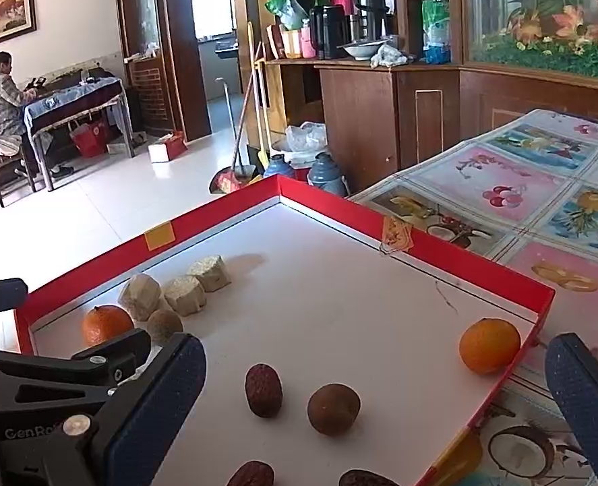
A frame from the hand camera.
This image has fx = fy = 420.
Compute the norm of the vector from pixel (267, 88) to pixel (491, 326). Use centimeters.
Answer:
206.0 cm.
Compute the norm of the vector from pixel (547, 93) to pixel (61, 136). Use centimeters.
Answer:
387.3 cm.
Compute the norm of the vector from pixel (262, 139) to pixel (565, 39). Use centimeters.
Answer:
155.7 cm.
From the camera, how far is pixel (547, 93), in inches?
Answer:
42.2 in.
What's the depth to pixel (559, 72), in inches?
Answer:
40.8 in.
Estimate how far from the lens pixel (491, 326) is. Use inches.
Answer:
7.5 in.
